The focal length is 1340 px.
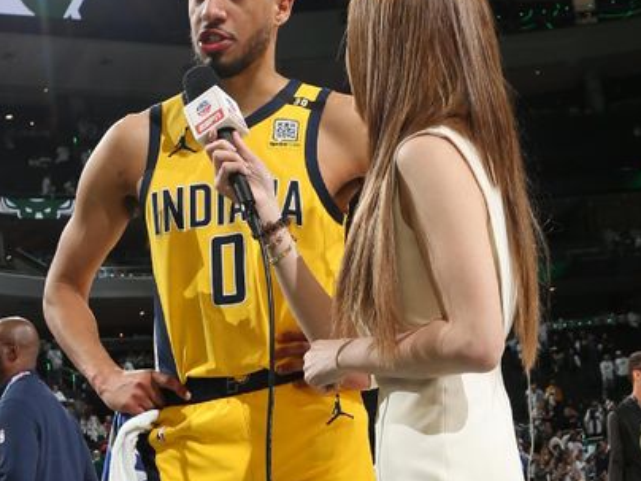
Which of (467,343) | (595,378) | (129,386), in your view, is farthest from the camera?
(595,378)

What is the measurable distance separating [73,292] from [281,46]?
111 ft

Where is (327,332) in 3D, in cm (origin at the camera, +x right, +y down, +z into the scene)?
(1, 18, 255)

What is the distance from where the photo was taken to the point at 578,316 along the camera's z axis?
136ft

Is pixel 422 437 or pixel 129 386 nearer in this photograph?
pixel 422 437

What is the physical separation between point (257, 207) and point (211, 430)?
49 cm

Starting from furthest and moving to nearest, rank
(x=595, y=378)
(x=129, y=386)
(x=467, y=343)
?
(x=595, y=378) → (x=129, y=386) → (x=467, y=343)

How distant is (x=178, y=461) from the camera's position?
2.69 metres

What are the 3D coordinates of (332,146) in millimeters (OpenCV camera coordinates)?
(25, -200, 2883)

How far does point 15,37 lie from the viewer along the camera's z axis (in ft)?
115

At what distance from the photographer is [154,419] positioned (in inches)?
108

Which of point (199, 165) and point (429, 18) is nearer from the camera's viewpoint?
point (429, 18)

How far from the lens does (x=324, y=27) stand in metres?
38.0

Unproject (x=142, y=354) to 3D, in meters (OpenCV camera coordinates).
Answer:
(-4.80, 3.07, 35.65)

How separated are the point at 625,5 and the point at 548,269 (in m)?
39.1

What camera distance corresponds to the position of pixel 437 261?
2.15 meters

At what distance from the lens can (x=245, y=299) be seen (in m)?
2.73

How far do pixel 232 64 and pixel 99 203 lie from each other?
1.43 feet

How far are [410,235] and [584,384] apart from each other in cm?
3235

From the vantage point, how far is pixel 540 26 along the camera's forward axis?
131 feet

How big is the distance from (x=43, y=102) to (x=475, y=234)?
37.8 meters

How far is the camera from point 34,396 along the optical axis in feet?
18.2

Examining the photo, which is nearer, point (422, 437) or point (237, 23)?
point (422, 437)
